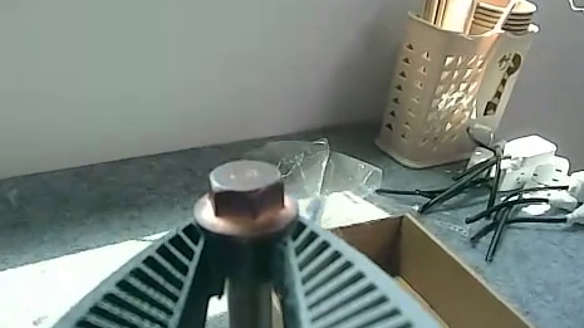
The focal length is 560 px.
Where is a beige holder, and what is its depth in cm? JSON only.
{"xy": [440, 67], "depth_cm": 58.3}
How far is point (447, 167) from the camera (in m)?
0.646
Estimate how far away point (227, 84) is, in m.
0.585
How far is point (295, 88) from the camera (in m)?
0.639
